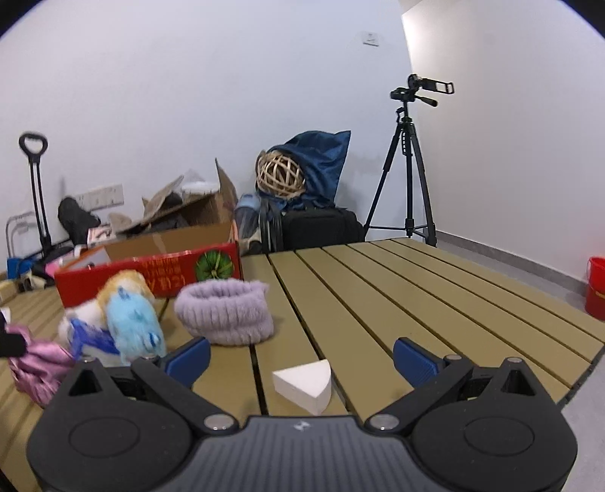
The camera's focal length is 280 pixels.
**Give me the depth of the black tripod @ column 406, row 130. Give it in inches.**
35.3 in

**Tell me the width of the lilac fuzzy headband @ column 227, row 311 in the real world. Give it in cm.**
6.6 cm

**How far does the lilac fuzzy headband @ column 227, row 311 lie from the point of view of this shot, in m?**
0.249 m

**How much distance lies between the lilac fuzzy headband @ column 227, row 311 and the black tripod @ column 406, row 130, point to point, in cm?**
96.9 cm

